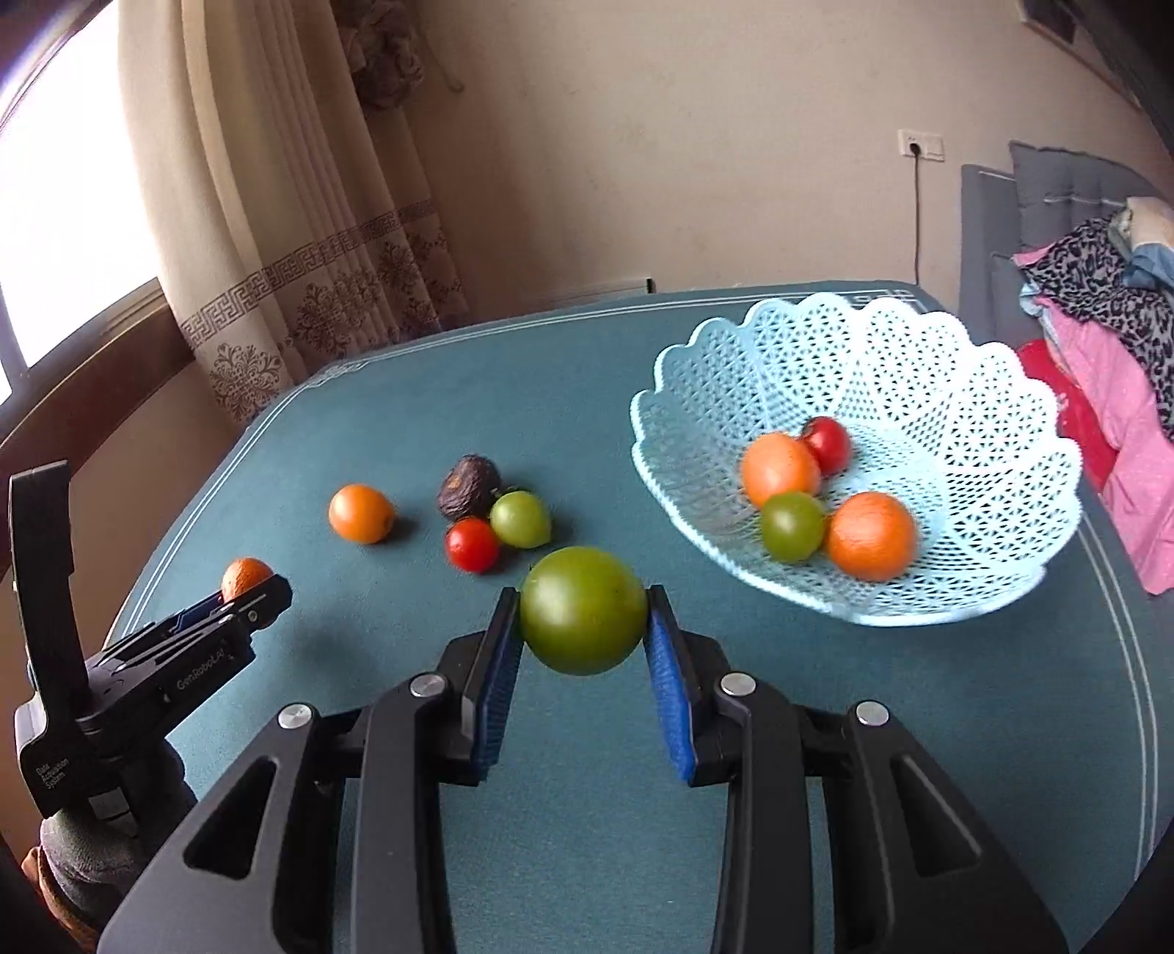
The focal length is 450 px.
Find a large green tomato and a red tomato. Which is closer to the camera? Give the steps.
Large green tomato: at (585, 607), depth ~ 9.9 cm
Red tomato: at (470, 541), depth ~ 21.3 cm
Comparison: 9.9 < 21.3
Closer to the camera: large green tomato
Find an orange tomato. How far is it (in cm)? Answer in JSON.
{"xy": [776, 461], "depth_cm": 18.5}
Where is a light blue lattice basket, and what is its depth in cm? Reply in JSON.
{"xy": [952, 432], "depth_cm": 18.6}
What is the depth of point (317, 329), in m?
0.675
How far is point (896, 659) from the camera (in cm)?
13.5
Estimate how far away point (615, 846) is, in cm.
11.7
